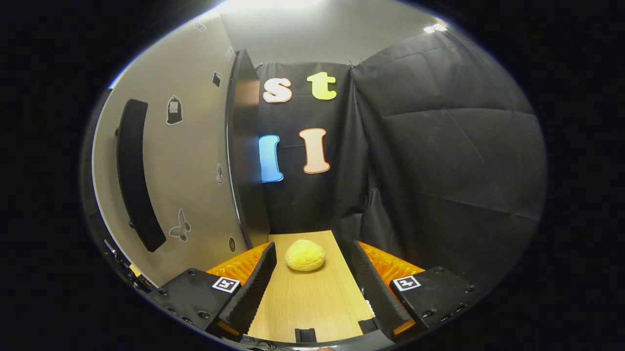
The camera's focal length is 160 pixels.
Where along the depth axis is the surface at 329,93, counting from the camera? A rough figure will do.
approx. 87 centimetres
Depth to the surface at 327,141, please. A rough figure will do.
approx. 90 centimetres
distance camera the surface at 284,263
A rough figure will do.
approx. 55 centimetres
